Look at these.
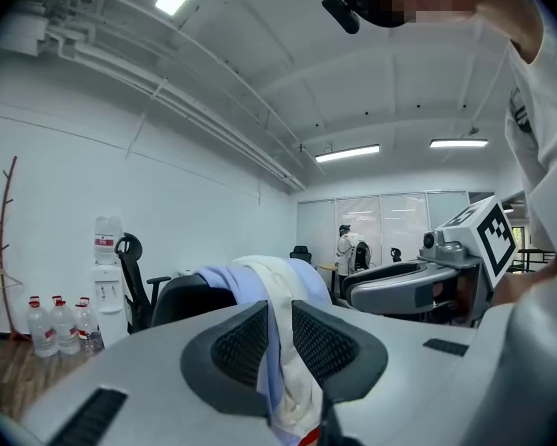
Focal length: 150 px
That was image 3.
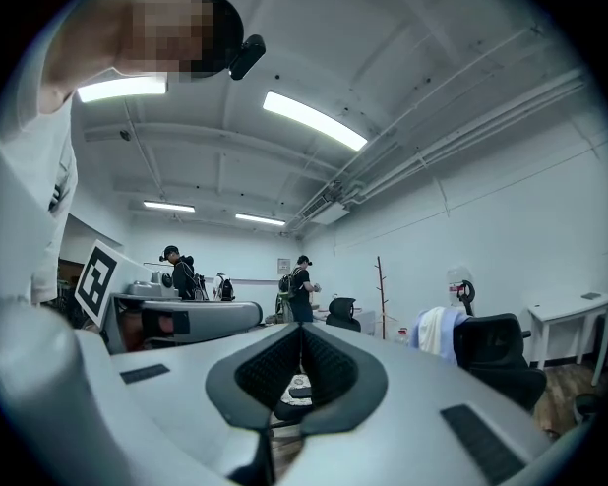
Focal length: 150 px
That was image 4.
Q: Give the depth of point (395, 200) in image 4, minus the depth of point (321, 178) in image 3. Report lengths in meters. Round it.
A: -1.5 m.
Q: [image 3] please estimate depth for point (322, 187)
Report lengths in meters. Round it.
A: 3.8 m.
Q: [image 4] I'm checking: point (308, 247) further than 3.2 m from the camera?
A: Yes.
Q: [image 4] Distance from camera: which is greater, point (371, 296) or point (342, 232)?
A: Point (342, 232).
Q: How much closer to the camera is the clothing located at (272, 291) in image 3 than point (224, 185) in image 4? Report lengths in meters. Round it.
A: 2.9 m.
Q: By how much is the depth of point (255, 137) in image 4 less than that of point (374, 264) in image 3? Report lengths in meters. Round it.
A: 0.8 m.
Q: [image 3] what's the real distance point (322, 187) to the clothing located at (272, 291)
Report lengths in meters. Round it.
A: 4.0 m.
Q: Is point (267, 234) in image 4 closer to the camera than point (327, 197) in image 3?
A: No.
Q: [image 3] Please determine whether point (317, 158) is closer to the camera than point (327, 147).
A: Yes.
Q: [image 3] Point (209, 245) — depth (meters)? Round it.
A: 2.2 m.
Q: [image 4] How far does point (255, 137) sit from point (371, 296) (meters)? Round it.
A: 3.5 m.
